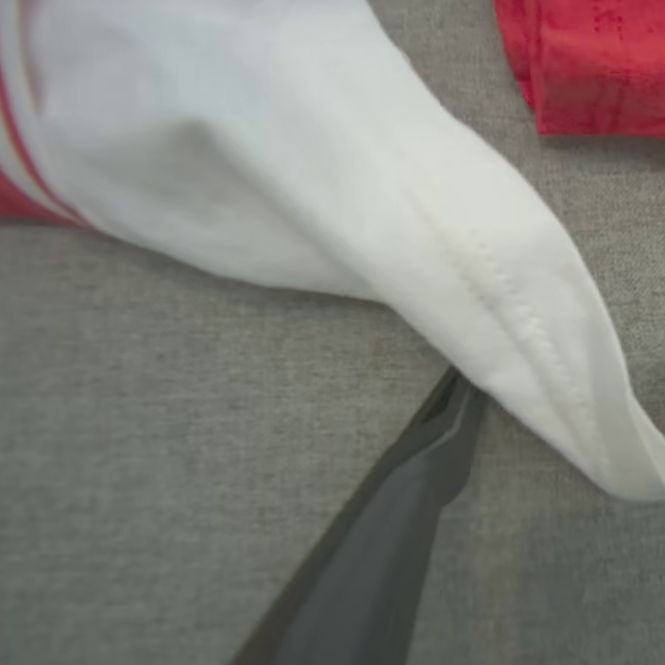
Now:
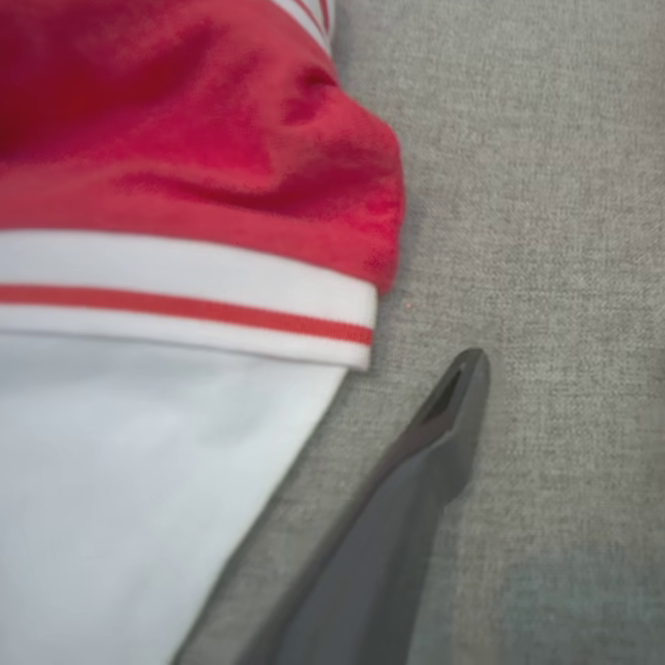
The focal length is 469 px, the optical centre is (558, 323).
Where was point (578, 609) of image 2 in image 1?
[352, 352]
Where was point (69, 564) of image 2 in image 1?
out of view
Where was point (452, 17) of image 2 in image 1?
out of view
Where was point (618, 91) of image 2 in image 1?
out of view
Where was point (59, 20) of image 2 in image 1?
out of view
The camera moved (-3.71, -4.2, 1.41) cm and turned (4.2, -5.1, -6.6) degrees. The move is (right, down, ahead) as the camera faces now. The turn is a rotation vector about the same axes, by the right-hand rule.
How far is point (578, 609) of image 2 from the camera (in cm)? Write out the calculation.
In image 1: (352, 352)
Lens distortion: small
Without the rotation = (352, 352) rotated by (-4.2, 5.1, 6.6) degrees = (395, 364)
Disparity in y = 364 - 609 = -245 px
Pixels from centre = 364 - 323 = 41 px
Depth = (focal length * move down - pixels from centre * move ahead) / disparity = (469 * (-4.2) - 41 * 1.41) / (-245) = (-1969.8 - 57.81) / (-245) = -2027.61 / (-245) = 8.3 cm
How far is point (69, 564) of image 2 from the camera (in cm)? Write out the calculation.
In image 1: out of view, so can't triangulate
Estimated depth ~ 7.9 cm
